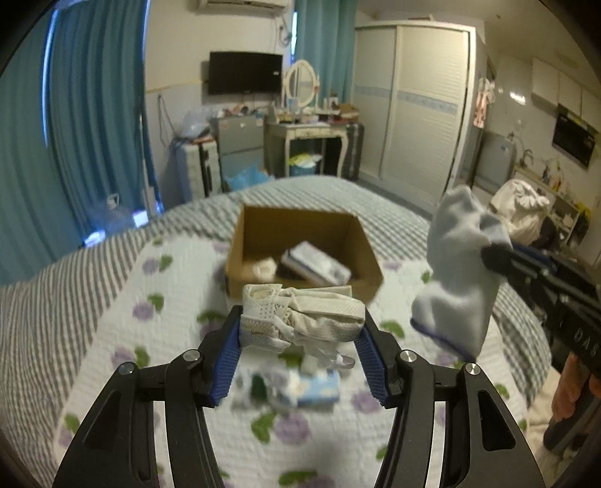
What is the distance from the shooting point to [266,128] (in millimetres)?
1996

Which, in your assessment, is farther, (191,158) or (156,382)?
(191,158)

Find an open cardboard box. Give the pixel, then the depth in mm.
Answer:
(263, 229), 442 mm

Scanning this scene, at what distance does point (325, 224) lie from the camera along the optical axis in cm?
45.0

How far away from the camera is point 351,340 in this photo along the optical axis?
101mm

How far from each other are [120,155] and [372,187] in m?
2.634

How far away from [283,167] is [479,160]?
8.572 ft

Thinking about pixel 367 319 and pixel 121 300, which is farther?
pixel 121 300

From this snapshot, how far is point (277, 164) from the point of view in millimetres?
2133

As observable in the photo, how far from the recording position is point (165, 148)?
1642 millimetres

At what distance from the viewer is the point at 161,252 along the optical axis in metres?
0.429

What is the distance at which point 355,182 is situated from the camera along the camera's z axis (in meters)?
2.602

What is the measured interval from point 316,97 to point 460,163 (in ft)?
5.399

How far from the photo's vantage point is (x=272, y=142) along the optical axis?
204.8cm

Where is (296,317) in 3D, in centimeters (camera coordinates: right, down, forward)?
(0.0, 2.8, 9.6)

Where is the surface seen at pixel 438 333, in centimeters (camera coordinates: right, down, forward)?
(10.9, 6.3, 14.8)

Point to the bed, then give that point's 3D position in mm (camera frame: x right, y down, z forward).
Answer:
(112, 298), at (-354, 87, 331)

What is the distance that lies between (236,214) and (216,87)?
1744 mm

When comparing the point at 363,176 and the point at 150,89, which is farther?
the point at 363,176
